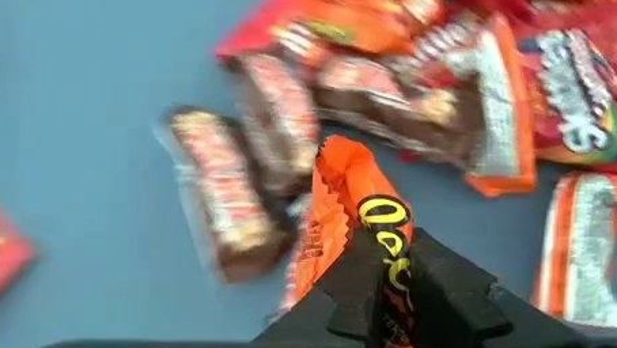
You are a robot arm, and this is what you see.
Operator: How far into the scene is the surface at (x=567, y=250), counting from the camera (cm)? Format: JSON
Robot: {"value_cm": 16.3}
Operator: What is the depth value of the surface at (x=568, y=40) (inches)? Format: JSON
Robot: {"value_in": 7.4}
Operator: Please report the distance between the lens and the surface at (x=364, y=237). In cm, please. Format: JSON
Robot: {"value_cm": 9.7}
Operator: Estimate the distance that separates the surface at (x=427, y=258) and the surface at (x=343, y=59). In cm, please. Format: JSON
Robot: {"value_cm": 15.6}
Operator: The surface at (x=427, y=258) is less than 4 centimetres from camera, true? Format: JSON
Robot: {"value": false}
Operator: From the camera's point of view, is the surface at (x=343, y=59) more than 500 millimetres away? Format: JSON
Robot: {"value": false}
